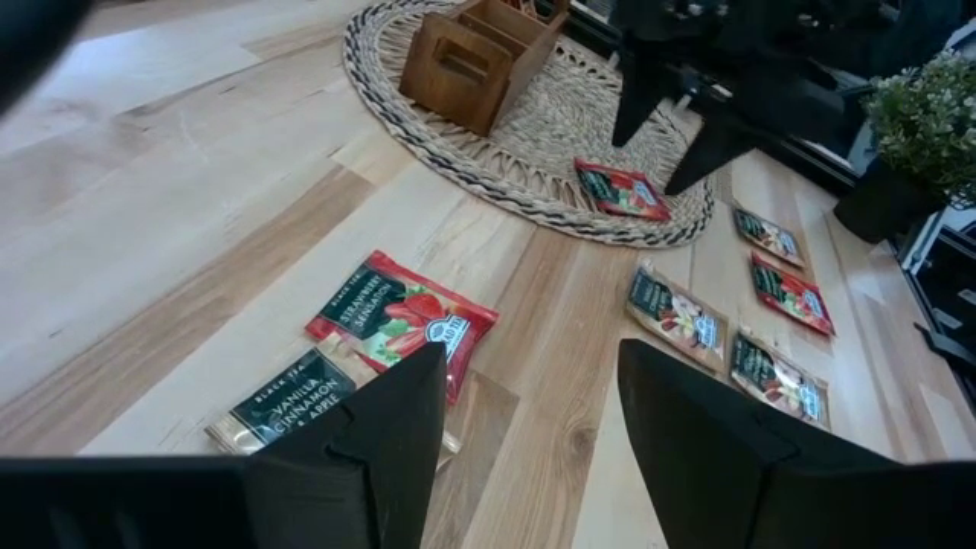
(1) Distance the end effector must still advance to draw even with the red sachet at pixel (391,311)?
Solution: 5.2in
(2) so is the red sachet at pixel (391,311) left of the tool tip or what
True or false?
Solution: True
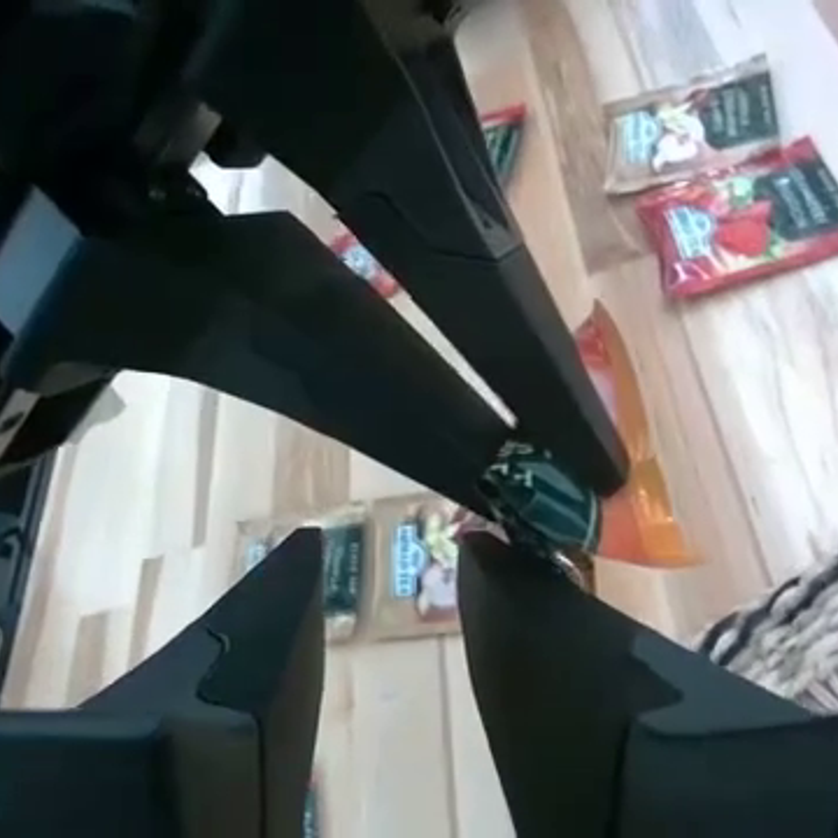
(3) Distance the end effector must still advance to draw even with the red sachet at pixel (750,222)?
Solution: 9.4in
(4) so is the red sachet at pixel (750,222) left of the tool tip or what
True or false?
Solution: False
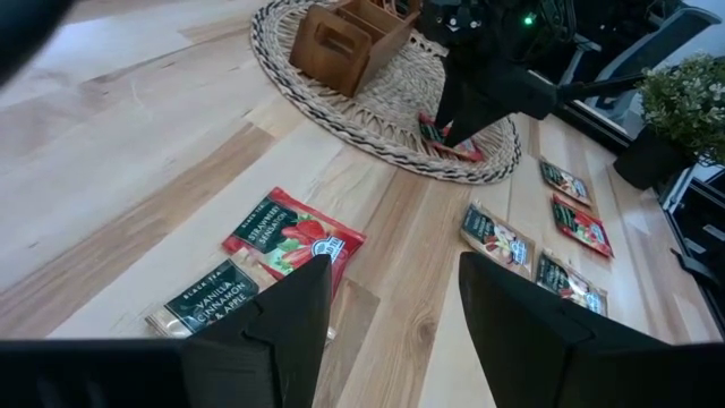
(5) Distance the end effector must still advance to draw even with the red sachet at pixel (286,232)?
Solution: 5.1in
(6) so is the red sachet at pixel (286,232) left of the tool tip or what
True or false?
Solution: True
